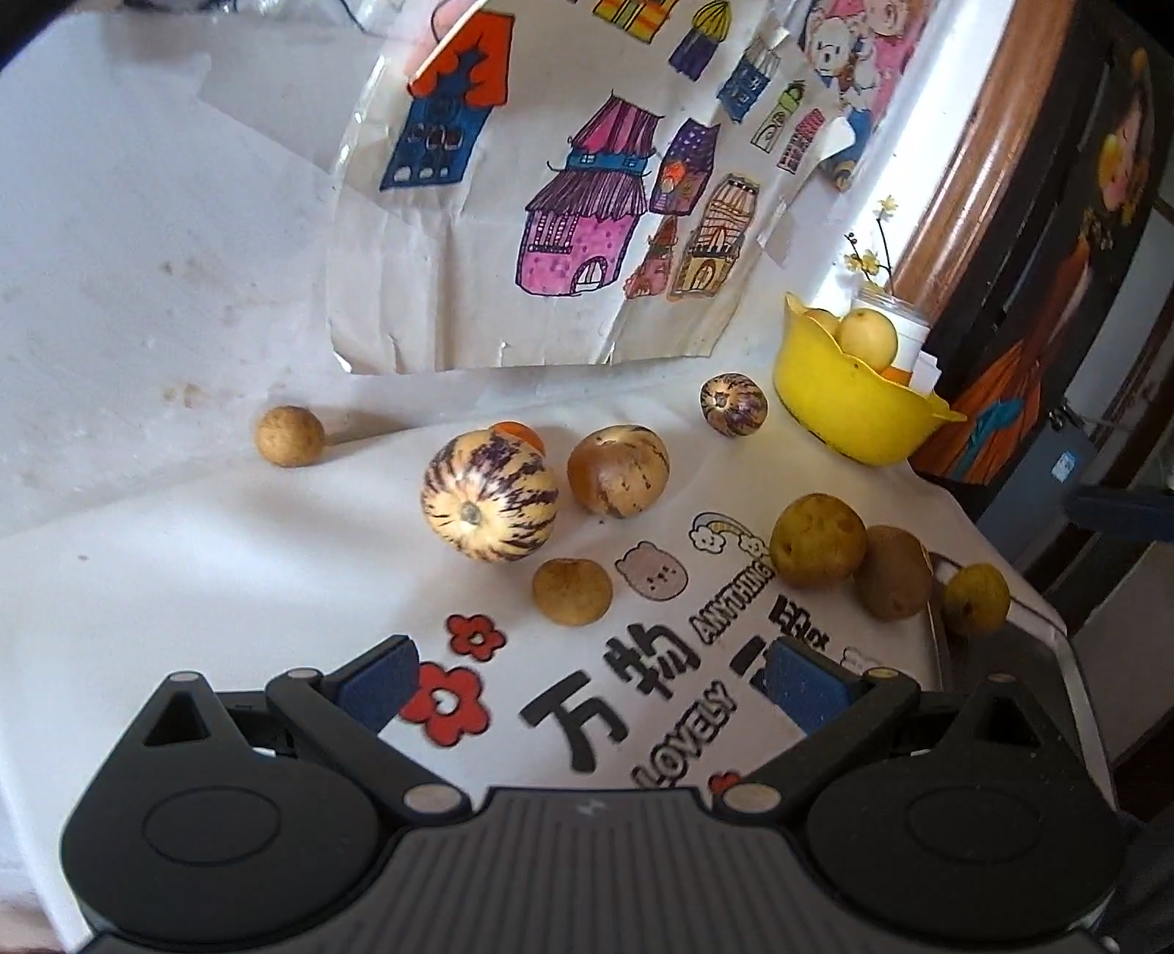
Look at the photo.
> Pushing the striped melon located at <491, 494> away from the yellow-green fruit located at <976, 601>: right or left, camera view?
left
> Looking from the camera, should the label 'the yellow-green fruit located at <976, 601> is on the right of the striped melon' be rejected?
no
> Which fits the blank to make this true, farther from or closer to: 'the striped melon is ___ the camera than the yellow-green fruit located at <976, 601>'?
closer to
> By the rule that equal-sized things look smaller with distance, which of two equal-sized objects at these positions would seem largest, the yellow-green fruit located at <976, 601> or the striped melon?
the striped melon
